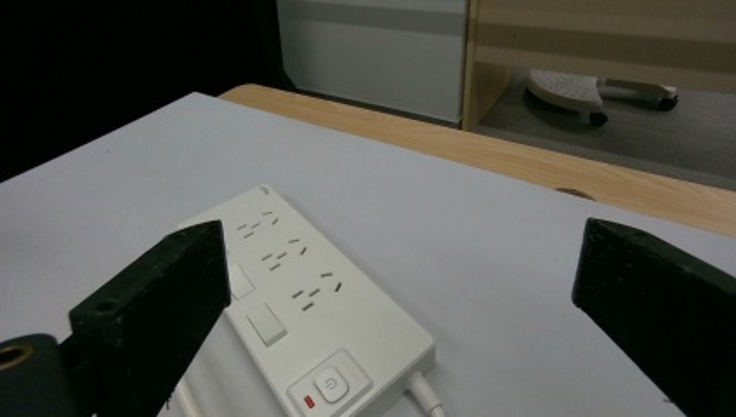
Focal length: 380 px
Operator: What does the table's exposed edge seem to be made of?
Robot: Wood, or a wood-look material
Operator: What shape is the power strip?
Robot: The power strip is a long, flat rectangle.
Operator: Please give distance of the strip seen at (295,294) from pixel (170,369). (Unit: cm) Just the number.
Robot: 17.7
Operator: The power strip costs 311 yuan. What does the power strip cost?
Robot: 311 yuan
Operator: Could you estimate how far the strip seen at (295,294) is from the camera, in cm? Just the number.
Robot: 24.4
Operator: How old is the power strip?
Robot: I can't tell the power strip's age from the photo.
